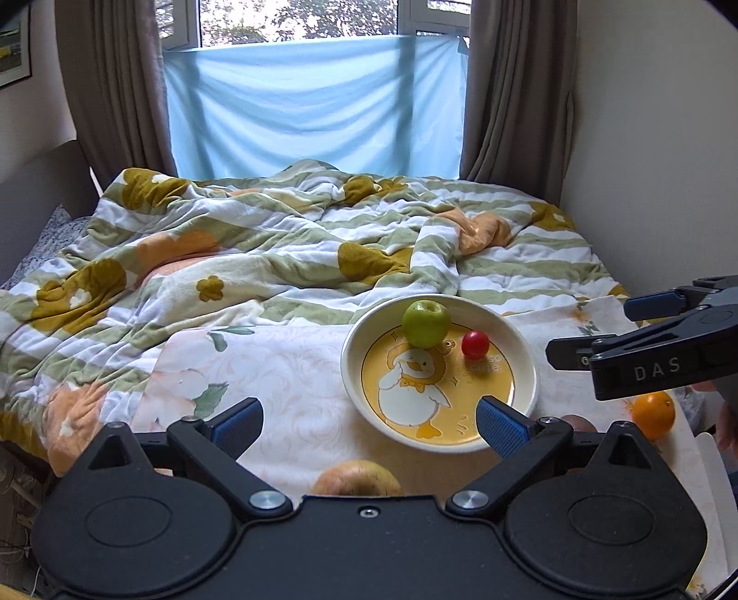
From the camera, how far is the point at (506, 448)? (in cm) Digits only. 10.9
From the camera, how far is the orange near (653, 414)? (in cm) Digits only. 25.9
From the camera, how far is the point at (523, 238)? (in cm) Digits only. 89.7
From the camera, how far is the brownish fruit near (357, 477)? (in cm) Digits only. 21.5
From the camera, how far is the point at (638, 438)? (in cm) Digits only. 7.1
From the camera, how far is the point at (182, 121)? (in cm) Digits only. 116.0
